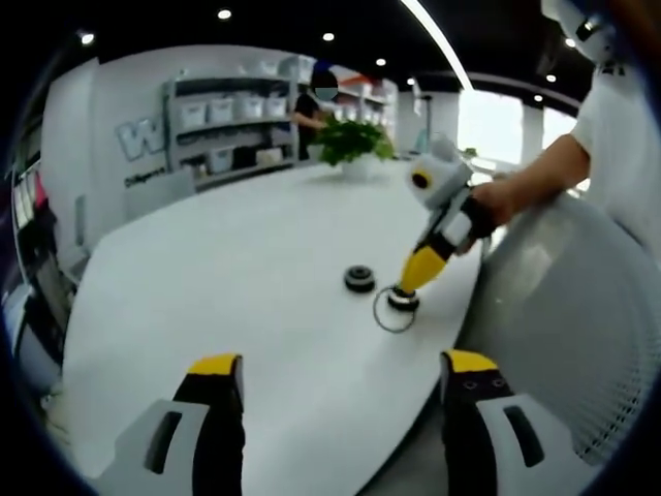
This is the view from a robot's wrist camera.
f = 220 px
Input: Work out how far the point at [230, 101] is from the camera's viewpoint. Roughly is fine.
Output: Roughly 161 centimeters.
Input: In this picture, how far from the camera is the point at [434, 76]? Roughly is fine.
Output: Roughly 357 centimeters.
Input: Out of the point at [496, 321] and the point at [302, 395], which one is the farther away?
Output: The point at [496, 321].
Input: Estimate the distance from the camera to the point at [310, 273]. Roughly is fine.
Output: Roughly 33 centimeters.
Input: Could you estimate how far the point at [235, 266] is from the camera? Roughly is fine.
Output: Roughly 35 centimeters.
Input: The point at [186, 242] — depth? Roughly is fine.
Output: Roughly 45 centimeters.
